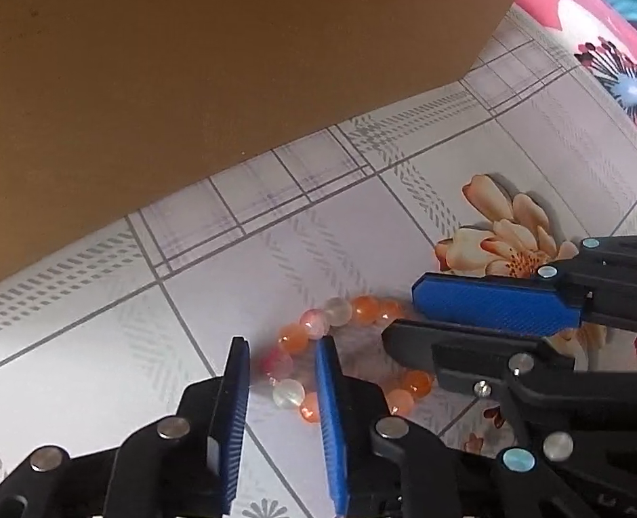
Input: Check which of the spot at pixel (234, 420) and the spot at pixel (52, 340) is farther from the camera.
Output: The spot at pixel (52, 340) is farther.
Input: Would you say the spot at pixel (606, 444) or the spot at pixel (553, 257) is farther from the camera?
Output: It's the spot at pixel (553, 257).
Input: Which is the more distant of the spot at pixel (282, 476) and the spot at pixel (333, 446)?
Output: The spot at pixel (282, 476) is the more distant one.
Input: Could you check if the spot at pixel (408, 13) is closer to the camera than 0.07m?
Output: nope
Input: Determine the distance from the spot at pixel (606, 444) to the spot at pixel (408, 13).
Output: Straight line: 0.14m.
